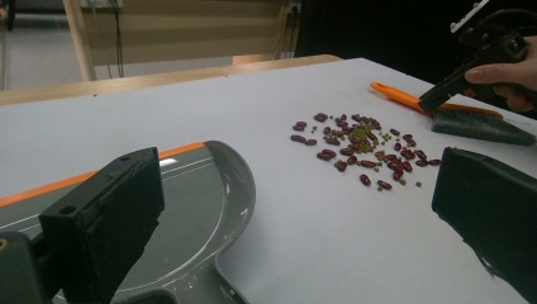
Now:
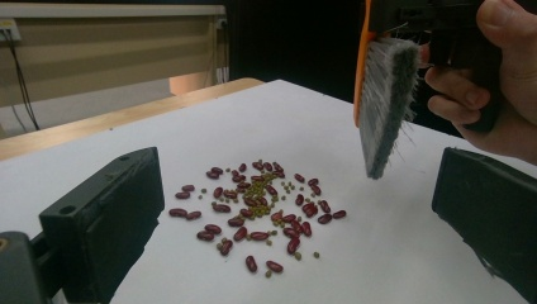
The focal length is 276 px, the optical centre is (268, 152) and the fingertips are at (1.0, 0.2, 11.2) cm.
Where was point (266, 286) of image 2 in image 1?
[379, 196]
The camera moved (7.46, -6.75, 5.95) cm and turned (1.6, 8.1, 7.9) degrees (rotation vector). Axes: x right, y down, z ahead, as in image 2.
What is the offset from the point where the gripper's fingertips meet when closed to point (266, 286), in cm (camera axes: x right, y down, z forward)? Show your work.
Same point in image 1: (379, 196)
Lens distortion: small
Without the rotation = (379, 196) rotated by (-1.6, -8.1, -7.9) degrees = (341, 189)
Parallax in y = 189 − 286 = -97 px
Pixels from centre = 189 − 152 = 37 px
Depth = (focal length × move down − pixels from centre × move ahead) / parallax = (276 × (-6.75) − 37 × 5.95) / (-97) = (-1863 − 220.15) / (-97) = -2083.15 / (-97) = 21.5 cm
Right of the camera = (x − centre x) × depth / focal length = (266 − 268) × 21.5 / 276 = -0.2 cm
Down from the camera = (y − centre y) × depth / focal length = (286 − 152) × 21.5 / 276 = 10.4 cm
Offset = (right, down, depth) − fingertips = (-0.2, 10.4, 21.5) − (1.0, 0.2, 11.2) = (-1.2, 10.2, 10.3) cm
Between the fingers? no
